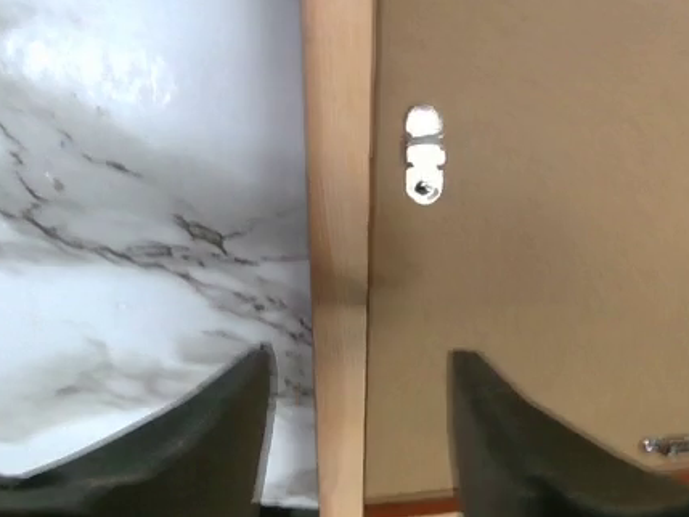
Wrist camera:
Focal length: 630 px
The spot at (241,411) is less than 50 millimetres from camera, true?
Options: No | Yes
No
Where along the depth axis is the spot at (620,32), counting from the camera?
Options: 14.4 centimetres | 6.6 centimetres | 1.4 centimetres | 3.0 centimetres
14.4 centimetres
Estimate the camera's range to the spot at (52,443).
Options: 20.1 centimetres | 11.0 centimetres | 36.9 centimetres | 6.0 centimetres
20.1 centimetres
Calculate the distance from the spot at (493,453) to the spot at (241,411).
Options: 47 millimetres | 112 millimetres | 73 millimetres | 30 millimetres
47 millimetres
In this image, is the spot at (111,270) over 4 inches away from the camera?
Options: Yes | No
Yes
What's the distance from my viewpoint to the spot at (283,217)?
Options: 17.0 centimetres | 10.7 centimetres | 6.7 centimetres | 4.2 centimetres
17.0 centimetres
